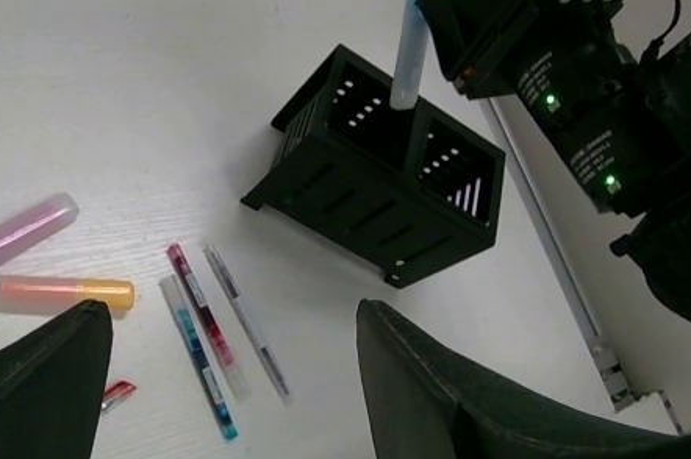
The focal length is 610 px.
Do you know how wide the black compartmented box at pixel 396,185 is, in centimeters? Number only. 14.6
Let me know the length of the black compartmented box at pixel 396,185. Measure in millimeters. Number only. 236
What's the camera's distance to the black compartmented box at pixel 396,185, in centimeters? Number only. 48.2
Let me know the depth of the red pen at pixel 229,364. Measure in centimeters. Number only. 50.4
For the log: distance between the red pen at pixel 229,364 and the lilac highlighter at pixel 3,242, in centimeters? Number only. 20.0
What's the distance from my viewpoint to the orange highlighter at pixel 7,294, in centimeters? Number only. 44.3
